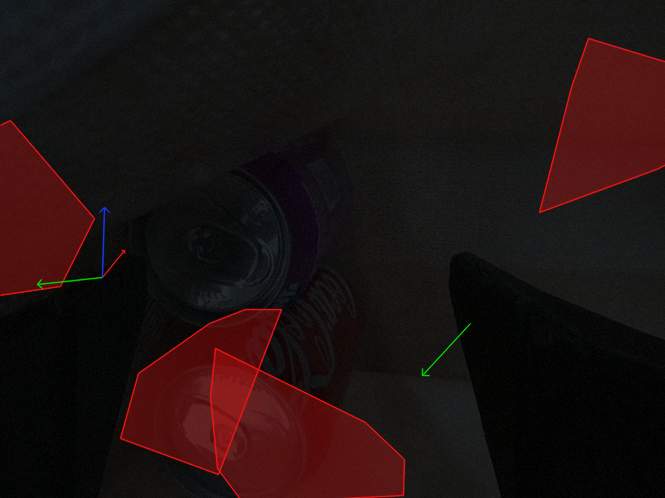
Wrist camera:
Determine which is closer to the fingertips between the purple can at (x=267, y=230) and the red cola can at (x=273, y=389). the purple can
